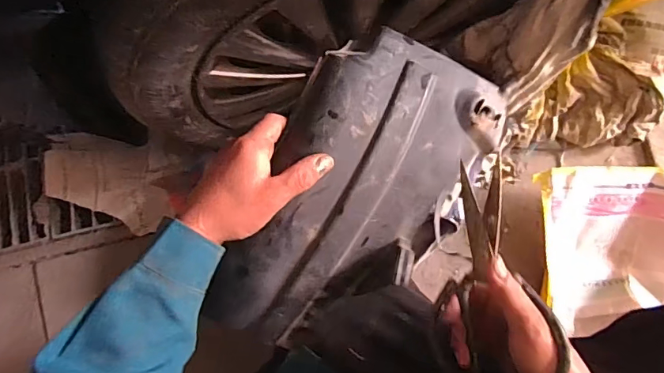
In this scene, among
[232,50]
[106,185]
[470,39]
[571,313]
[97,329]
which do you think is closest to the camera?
[97,329]

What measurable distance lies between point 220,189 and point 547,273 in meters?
0.647

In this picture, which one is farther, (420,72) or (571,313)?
(571,313)

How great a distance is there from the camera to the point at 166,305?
39.1 cm

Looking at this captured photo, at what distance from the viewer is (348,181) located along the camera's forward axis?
0.443 m

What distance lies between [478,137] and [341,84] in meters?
0.154

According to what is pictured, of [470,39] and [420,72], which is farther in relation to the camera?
[470,39]

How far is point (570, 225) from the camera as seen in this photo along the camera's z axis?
0.791 meters

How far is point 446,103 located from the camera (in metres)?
0.469

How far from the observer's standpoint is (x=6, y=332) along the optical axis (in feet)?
3.020

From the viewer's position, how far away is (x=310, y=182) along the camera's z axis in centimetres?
42.0

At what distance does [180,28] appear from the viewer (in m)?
0.418

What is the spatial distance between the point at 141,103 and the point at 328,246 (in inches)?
11.39

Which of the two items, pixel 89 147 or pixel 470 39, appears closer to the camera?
pixel 470 39

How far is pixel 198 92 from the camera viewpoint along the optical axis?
566mm

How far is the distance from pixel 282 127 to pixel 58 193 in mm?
701

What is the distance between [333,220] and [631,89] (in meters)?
0.624

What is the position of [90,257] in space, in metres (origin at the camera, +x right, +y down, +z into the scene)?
(-0.500, 0.147, 0.925)

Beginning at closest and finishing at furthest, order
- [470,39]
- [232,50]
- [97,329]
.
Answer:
1. [97,329]
2. [232,50]
3. [470,39]

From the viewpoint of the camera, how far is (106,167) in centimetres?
90.7

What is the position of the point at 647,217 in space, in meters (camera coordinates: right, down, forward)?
(0.552, 0.055, 0.779)

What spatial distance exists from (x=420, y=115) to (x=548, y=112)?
0.453 metres

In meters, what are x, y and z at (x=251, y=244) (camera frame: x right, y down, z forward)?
(-0.080, 0.058, 0.446)
